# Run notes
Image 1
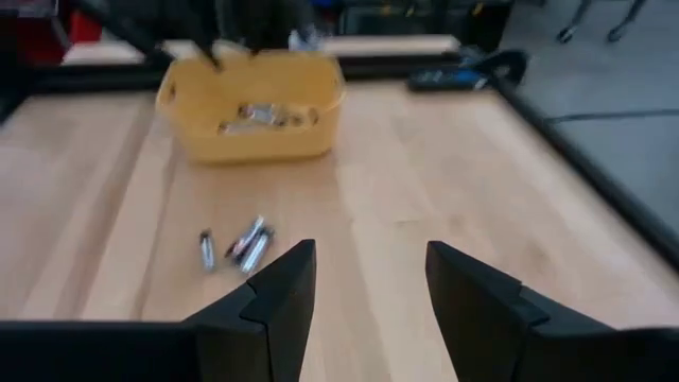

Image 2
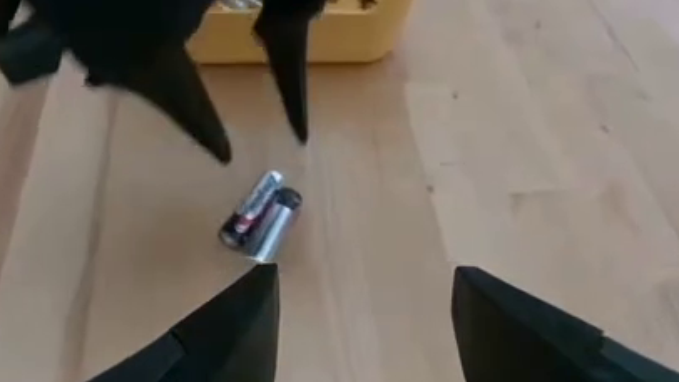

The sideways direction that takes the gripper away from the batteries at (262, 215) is right.
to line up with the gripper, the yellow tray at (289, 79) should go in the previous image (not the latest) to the right.
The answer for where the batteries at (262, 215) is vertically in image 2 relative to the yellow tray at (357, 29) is down.
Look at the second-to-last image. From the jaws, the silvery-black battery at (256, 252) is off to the left as seen in the photo.
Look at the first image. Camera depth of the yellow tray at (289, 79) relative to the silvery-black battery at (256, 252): farther.
